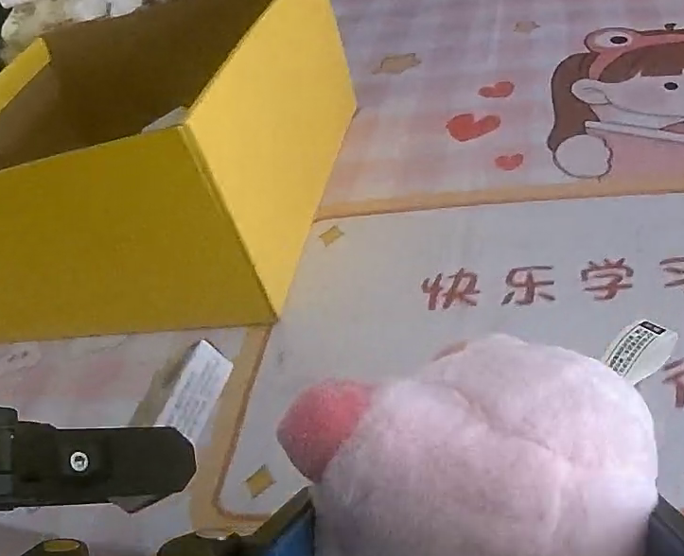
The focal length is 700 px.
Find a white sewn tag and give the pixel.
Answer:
(637, 349)

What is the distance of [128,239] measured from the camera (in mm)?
334

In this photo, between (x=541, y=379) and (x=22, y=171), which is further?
(x=22, y=171)

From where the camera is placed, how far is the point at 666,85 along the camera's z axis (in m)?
0.430

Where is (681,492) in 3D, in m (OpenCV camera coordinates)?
(0.123, 0.079, 0.230)

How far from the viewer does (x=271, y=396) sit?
32.5cm

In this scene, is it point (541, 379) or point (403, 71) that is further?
point (403, 71)

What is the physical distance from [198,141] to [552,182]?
201 mm

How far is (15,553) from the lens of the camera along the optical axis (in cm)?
30.4

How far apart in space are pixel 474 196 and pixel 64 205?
0.220 metres

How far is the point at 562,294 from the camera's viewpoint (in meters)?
0.319

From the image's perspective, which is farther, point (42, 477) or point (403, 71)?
point (403, 71)

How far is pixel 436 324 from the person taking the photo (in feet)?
1.072

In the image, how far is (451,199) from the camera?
0.395 meters

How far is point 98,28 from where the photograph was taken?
1.615 ft

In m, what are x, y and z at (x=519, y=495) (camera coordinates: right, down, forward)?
(0.028, 0.034, 0.105)

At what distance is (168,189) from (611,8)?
424mm

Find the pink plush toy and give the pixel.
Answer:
(490, 510)

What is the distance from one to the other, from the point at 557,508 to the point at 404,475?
25mm
